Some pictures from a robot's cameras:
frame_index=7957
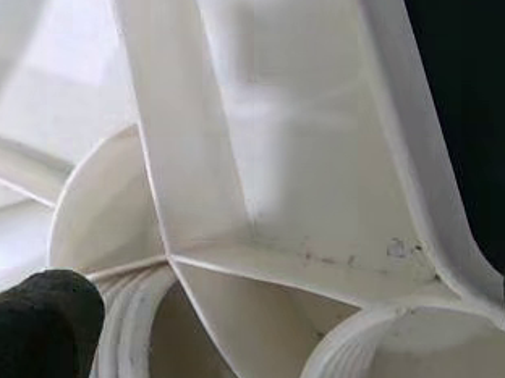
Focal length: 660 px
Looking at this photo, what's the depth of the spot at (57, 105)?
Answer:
20.8cm or so.
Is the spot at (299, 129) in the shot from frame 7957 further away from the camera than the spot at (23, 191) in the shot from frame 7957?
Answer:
Nope.
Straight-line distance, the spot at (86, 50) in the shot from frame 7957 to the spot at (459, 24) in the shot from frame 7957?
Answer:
10.9cm
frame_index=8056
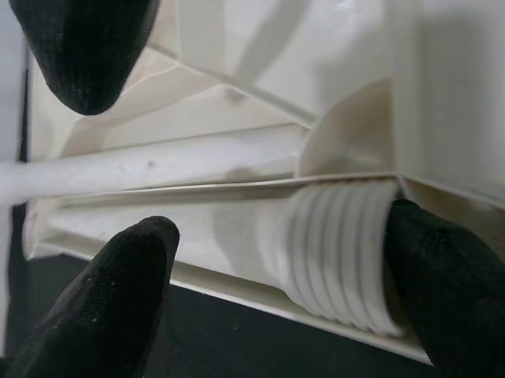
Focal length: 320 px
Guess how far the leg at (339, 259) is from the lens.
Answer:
I'd estimate 8.7cm.
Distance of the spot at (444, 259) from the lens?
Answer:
It's roughly 6.6cm from the lens.
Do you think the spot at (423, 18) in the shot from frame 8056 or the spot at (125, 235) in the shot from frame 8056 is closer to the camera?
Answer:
The spot at (125, 235) in the shot from frame 8056 is the nearer one.
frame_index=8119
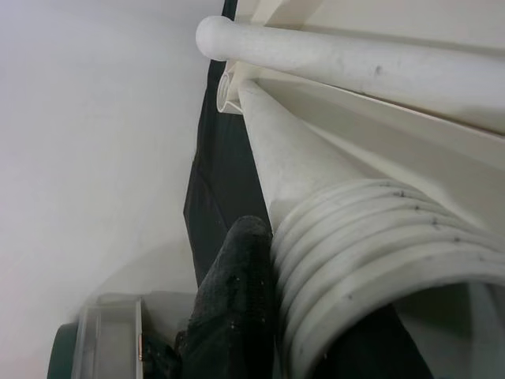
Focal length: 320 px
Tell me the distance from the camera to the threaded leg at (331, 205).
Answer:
Depth: 7.2cm.
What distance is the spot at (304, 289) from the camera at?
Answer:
Its depth is about 6.4cm.
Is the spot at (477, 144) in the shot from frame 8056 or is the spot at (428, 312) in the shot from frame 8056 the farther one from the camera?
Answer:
The spot at (477, 144) in the shot from frame 8056 is deeper.
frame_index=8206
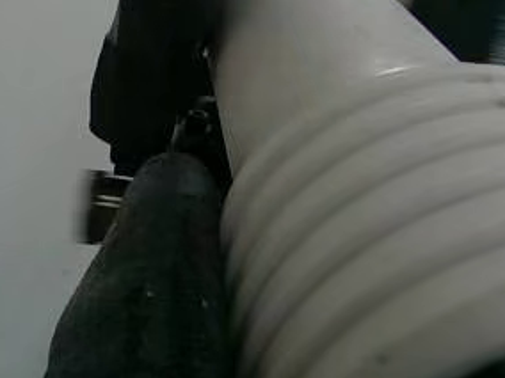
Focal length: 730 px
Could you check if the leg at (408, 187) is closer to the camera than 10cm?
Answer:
Yep.
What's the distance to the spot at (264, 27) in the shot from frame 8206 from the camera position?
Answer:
10.4cm.
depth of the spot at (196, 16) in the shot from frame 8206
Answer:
The spot at (196, 16) in the shot from frame 8206 sits about 10.6cm away.
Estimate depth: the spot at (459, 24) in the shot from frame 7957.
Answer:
It's 14.7cm away.
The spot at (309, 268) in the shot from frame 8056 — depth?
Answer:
Close to 9.3cm.
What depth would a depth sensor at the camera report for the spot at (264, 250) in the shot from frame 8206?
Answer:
I'd say 6.6cm.
